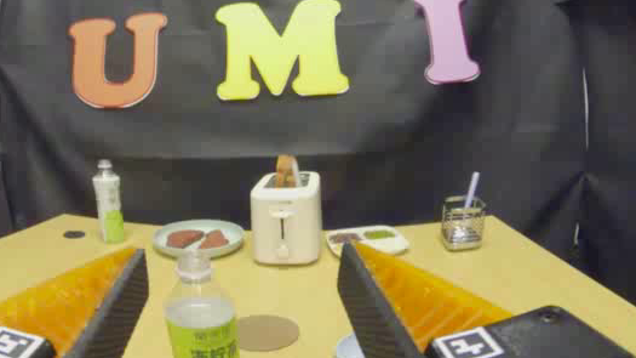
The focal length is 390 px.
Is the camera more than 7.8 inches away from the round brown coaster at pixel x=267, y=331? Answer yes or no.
yes

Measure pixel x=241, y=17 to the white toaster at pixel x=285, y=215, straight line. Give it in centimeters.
I'd say 60.9 centimeters.

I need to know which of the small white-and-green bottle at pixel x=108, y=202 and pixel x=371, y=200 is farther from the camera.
Pixel x=371, y=200 lies farther out.

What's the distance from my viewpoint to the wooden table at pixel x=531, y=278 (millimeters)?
Maybe 579 millimeters.

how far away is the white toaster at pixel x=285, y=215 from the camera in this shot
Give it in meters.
The depth is 0.694 meters.

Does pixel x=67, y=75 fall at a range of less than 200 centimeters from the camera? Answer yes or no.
yes

